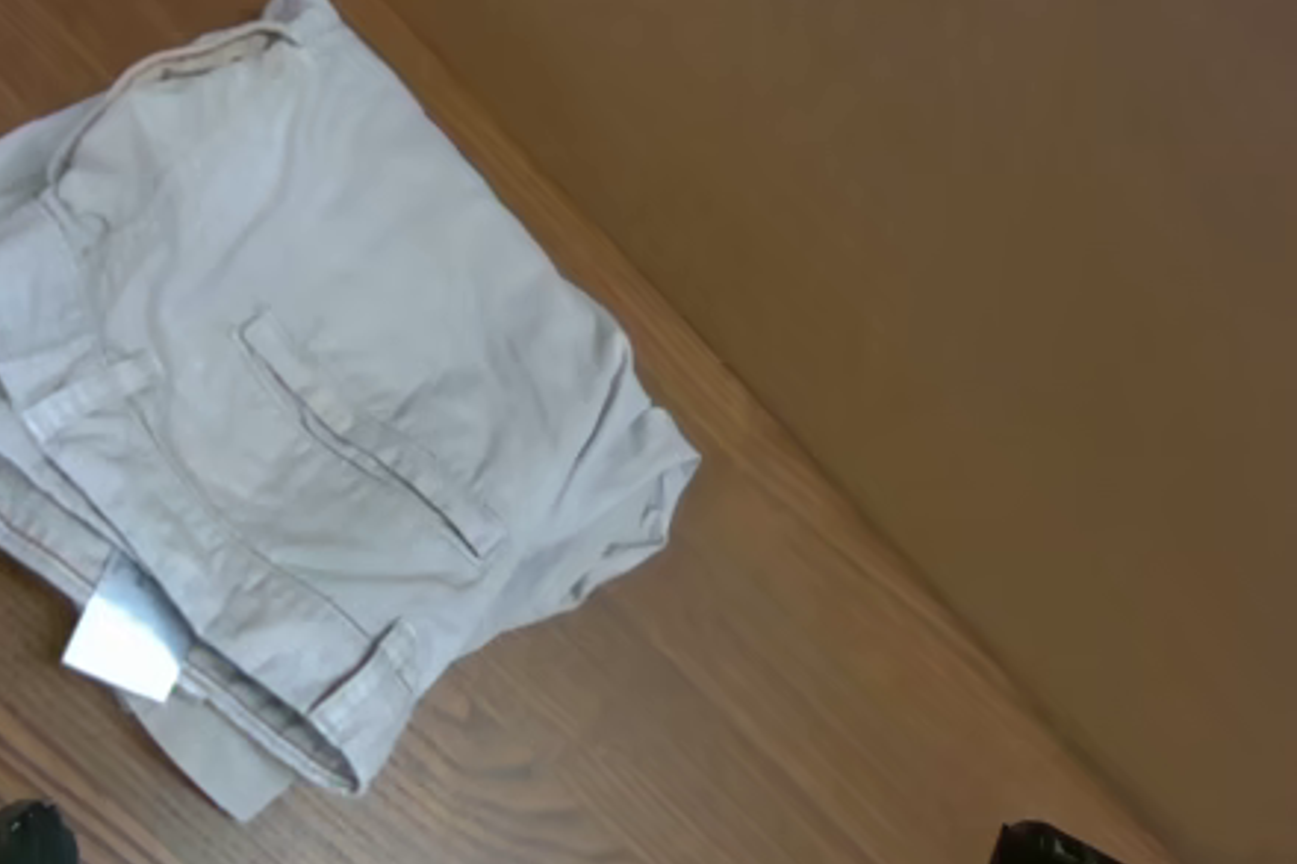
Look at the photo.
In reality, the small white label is 4 cm wide.
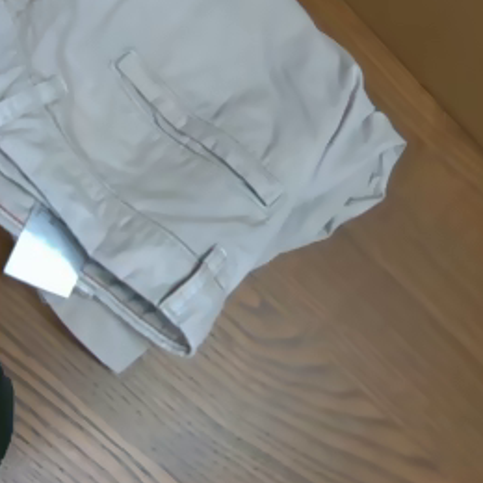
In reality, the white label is 3 cm wide.
